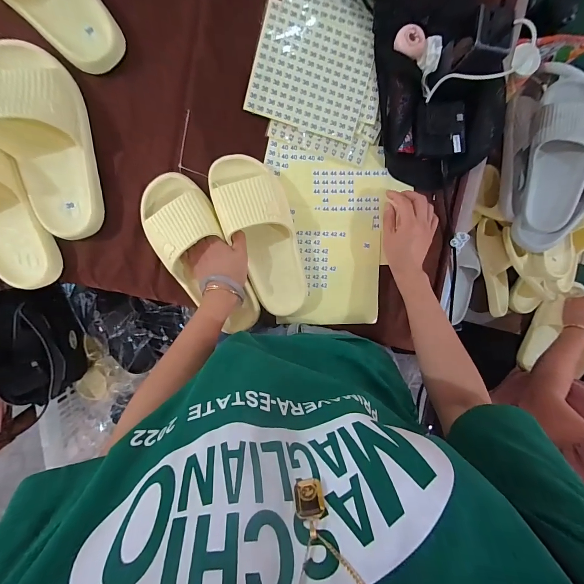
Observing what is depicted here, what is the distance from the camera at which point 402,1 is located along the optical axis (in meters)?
0.464

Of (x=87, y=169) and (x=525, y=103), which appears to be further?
(x=525, y=103)

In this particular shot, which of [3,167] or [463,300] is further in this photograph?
[463,300]

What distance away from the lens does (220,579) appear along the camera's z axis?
0.539 feet

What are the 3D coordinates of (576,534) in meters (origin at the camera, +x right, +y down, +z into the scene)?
(0.182, 0.154, 0.189)

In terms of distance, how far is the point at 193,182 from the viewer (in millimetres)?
475

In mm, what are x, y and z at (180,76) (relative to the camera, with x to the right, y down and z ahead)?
(-163, -322, 476)

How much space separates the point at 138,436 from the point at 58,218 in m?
0.367

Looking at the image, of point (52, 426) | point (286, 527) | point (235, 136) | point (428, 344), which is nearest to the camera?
point (286, 527)

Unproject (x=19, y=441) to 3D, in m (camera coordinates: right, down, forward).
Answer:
(-1.008, 0.556, 1.269)

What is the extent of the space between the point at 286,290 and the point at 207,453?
0.301m

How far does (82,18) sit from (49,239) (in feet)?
1.007

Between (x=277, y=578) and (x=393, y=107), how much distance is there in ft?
1.829

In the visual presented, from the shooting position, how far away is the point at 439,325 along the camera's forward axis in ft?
1.424

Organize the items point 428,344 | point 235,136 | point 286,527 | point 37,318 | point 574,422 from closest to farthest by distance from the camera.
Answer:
point 286,527, point 428,344, point 235,136, point 574,422, point 37,318

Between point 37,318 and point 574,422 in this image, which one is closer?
point 574,422

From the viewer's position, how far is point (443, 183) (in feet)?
1.619

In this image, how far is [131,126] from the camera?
18.94 inches

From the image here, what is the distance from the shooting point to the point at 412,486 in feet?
0.638

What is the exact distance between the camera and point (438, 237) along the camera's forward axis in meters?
0.516

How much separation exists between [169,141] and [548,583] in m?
0.594

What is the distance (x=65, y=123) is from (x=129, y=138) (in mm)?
75

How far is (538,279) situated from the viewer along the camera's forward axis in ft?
2.291
